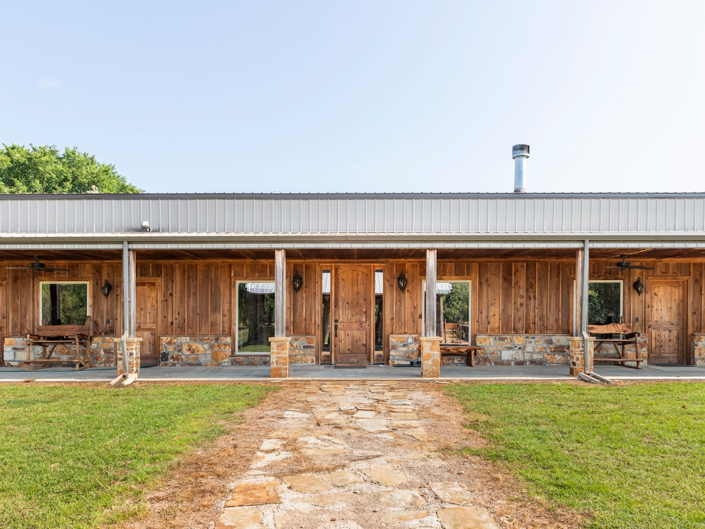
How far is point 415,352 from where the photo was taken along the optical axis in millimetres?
10142

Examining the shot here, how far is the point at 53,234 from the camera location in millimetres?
8209

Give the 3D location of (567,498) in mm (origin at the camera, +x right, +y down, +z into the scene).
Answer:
(1571, 1713, 3325)

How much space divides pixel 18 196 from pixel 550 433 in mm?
10048

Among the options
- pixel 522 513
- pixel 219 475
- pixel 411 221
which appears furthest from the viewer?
pixel 411 221

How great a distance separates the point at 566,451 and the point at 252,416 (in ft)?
12.1

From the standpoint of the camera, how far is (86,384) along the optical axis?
8112 mm

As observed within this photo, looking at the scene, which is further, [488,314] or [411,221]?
[488,314]

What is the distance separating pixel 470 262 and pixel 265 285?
469 cm

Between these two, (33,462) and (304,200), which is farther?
(304,200)

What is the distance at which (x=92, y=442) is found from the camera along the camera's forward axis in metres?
4.70

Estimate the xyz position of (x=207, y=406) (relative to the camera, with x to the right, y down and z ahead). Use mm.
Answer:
(-1998, 1961, 6375)

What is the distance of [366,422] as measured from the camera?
558 cm

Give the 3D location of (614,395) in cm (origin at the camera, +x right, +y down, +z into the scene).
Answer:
(394, 196, 683)

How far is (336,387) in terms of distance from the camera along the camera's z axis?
7.80m

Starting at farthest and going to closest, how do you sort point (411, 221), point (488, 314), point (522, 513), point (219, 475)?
point (488, 314) → point (411, 221) → point (219, 475) → point (522, 513)

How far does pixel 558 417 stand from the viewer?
554cm

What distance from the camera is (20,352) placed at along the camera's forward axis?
1028cm

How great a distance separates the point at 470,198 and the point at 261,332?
5435mm

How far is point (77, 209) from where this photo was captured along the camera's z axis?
29.3 feet

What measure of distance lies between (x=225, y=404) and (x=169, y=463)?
2.37 m

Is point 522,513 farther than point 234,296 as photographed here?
No

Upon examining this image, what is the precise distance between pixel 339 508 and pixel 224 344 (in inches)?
296
